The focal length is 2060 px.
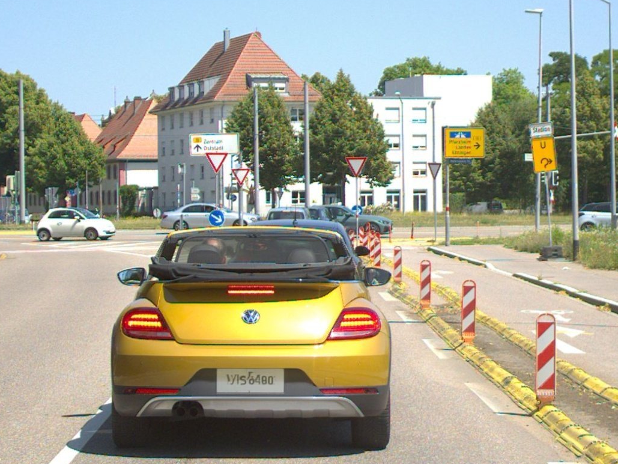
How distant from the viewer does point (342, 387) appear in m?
12.1

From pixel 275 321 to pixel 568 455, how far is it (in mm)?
2454

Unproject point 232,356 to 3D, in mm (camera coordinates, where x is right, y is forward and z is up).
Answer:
(-453, 12168, -734)

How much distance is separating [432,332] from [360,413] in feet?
45.1

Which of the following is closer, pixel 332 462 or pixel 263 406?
pixel 263 406

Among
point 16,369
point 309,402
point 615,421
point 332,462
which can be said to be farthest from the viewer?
point 16,369

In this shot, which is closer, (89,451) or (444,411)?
(89,451)

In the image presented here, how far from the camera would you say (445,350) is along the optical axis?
2316 cm

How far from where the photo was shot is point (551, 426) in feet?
50.4

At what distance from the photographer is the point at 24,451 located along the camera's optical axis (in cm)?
1366

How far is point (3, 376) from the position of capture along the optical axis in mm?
19925

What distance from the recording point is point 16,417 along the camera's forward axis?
52.4 feet

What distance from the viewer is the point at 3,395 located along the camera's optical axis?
1780 cm

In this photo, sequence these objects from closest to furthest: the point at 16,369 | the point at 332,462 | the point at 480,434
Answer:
the point at 332,462 < the point at 480,434 < the point at 16,369

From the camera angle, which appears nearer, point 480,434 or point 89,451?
point 89,451

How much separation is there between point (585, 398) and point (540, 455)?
419cm

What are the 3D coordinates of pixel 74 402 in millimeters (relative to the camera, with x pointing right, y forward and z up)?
(-1960, 17153, -1416)

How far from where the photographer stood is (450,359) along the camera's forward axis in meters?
21.8

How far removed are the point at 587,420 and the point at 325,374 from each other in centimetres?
421

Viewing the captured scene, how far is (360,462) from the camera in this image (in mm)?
12800

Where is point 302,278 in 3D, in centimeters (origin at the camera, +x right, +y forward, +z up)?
(-4, 1255, -28)

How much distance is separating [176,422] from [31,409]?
4576 millimetres

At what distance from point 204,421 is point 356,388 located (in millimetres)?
1051
